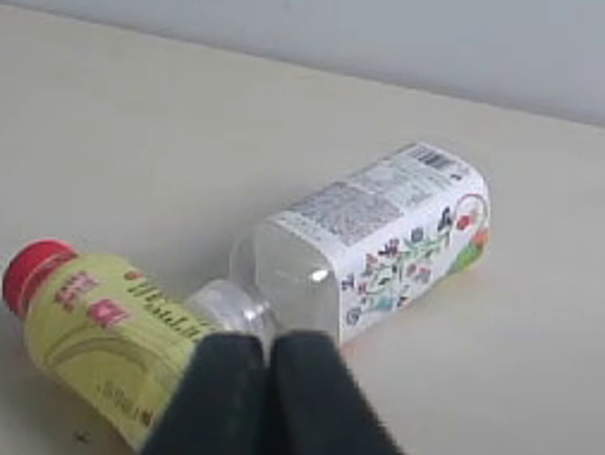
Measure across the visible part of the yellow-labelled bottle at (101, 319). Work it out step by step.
Real span ≈ 5.8 cm
Endpoints: (57, 376), (140, 272)
Apparent span = √((140 - 57)² + (376 - 272)²) = 133 px
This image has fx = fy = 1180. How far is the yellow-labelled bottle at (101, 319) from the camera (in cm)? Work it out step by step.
Distance from the camera = focal length · real span / apparent span = 1180 · 5.8 / 133 = 51.5 cm
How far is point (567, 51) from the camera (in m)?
0.776
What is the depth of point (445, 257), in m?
0.606
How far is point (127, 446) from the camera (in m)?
0.529
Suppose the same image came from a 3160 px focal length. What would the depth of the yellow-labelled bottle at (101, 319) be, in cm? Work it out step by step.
Distance from the camera = focal length · real span / apparent span = 3160 · 5.8 / 133 = 137.8 cm
